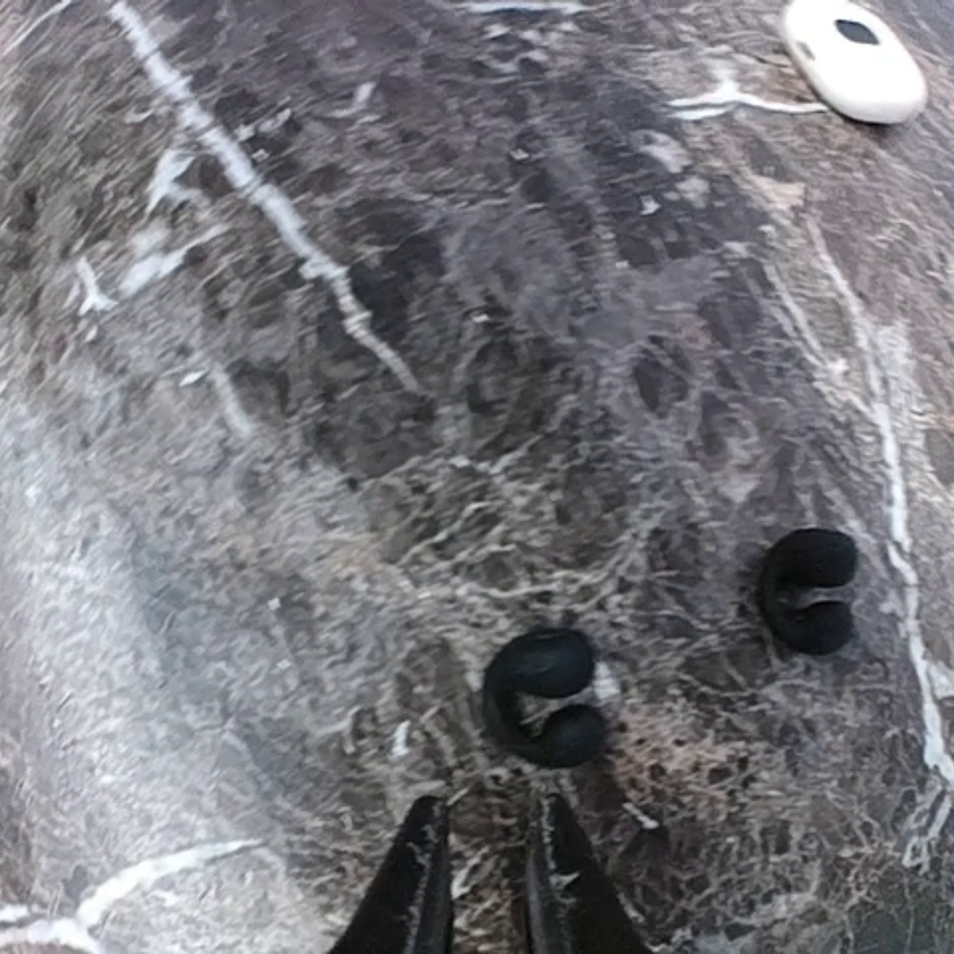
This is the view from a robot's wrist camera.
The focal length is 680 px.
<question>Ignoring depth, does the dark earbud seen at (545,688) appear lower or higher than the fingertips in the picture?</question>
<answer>higher</answer>
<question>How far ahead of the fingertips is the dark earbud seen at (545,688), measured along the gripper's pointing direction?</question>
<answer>3.1 cm</answer>
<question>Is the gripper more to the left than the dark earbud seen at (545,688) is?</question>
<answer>yes</answer>
